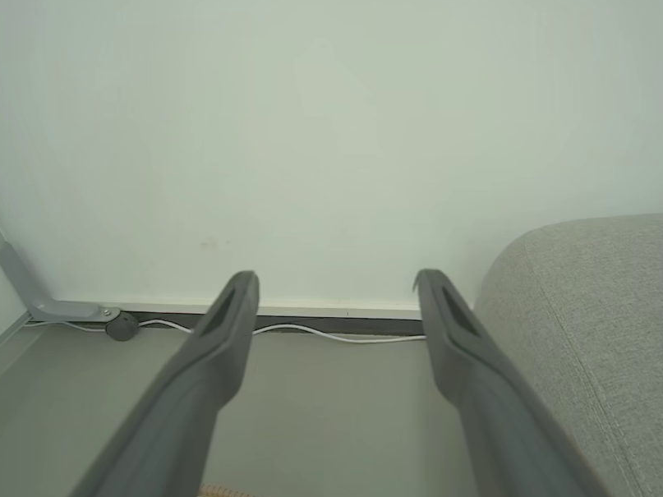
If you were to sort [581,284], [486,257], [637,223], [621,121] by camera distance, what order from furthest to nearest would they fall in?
[486,257] > [621,121] > [637,223] > [581,284]

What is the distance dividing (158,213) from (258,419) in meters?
0.367

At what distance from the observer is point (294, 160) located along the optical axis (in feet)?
1.925

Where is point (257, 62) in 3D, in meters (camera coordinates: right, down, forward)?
(-0.095, -0.240, 0.520)

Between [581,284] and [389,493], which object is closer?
[581,284]

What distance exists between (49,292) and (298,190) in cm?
58.0

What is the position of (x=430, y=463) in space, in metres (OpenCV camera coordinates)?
(0.129, 0.280, 0.527)

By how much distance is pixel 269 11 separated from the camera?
0.486m

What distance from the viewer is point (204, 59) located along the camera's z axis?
0.528 meters

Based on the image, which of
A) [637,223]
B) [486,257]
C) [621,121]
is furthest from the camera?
[486,257]

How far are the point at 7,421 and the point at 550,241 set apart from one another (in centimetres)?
83.9

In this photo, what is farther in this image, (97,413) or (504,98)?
(97,413)

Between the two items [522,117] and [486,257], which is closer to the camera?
[522,117]

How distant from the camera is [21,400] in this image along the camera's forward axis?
67.6cm

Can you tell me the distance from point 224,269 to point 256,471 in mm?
329

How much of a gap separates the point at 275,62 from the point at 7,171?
1.662 ft

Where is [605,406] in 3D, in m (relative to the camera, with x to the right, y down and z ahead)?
(0.168, 0.097, 0.248)

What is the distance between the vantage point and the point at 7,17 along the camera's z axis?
527mm

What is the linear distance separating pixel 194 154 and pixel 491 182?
431 millimetres

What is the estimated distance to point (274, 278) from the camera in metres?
0.709

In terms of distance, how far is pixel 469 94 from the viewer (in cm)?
50.5

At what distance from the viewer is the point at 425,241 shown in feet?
2.060

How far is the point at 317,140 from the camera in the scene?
56.5cm
